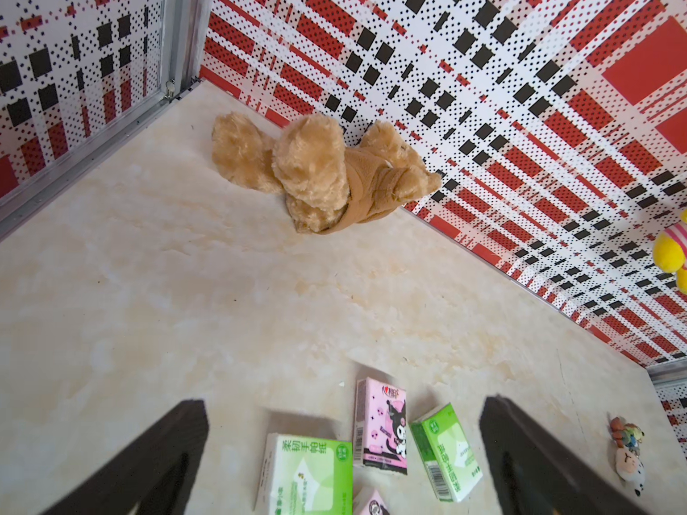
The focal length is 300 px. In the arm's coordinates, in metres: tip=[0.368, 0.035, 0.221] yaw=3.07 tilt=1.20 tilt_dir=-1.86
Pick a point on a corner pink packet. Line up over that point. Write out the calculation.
Corner pink packet: pixel (381, 428)
Going straight down, the gripper lands at: (211, 465)
Offset right in the image ~ 0.146 m
Offset up in the image ~ 0.032 m
Image right, in the arm's axes = (cos(yaw), sin(yaw)) = (cos(3.07), sin(3.07)) = (-0.997, 0.072)
Image up, in the arm's axes = (-sin(yaw), cos(yaw)) = (-0.072, -0.997)
Move = offset right * image right + offset up * image up = 0.146 * (-0.997, 0.072) + 0.032 * (-0.072, -0.997) = (-0.148, -0.021) m
Goal = tip + move = (0.368, 0.035) + (-0.148, -0.021) = (0.220, 0.014) m
Length of the move = sqrt((-0.148)**2 + (-0.021)**2) = 0.149 m
Already lined up (within 0.02 m)? 0.149 >= 0.02, so no
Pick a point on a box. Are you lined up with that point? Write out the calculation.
Box: pixel (307, 469)
Going straight down, the gripper lands at: (211, 465)
Offset right in the image ~ 0.070 m
Offset up in the image ~ -0.002 m
Image right, in the arm's axes = (cos(yaw), sin(yaw)) = (cos(3.07), sin(3.07)) = (-0.997, 0.072)
Image up, in the arm's axes = (-sin(yaw), cos(yaw)) = (-0.072, -0.997)
Move = offset right * image right + offset up * image up = 0.070 * (-0.997, 0.072) + (-0.002) * (-0.072, -0.997) = (-0.070, 0.007) m
Goal = tip + move = (0.368, 0.035) + (-0.070, 0.007) = (0.298, 0.042) m
Length of the move = sqrt((-0.070)**2 + 0.007**2) = 0.070 m
Lined up (within 0.02 m)? 0.070 >= 0.02, so no
